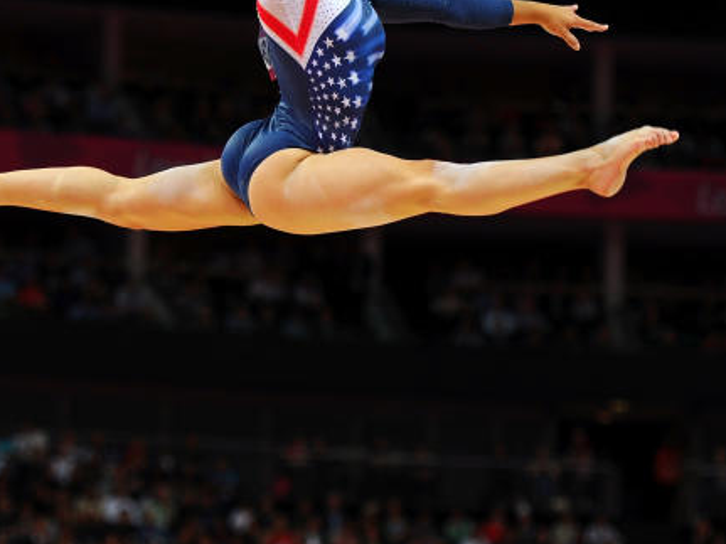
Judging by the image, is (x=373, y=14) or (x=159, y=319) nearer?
(x=373, y=14)

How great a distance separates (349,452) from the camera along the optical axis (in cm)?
5506

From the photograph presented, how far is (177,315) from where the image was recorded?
57962 millimetres

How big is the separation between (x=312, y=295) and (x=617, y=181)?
4653 centimetres

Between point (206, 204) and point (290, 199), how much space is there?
2.72 feet

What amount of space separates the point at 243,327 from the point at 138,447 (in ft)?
11.6

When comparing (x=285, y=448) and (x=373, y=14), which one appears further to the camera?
(x=285, y=448)

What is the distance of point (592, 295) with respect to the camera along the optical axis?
62.1m

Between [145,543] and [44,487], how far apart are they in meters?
1.81

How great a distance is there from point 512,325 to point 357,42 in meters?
46.0

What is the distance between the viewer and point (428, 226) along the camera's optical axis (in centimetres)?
6418

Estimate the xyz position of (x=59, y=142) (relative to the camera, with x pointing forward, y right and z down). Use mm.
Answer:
(57201, -4285, -1833)

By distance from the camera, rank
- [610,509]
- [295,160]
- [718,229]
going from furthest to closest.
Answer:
1. [718,229]
2. [610,509]
3. [295,160]

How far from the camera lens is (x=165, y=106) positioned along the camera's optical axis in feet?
199

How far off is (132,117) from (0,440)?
31.0 ft

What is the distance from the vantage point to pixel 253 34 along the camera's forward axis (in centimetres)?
6336

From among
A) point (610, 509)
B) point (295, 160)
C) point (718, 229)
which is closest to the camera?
point (295, 160)

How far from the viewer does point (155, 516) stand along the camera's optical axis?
4961 cm

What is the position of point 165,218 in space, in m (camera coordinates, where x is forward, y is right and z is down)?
(14.58, -0.71, -0.19)

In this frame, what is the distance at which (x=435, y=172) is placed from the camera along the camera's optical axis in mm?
13340

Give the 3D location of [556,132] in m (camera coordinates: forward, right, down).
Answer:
(60.31, 2.89, -2.08)

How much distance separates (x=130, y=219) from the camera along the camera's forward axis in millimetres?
14543
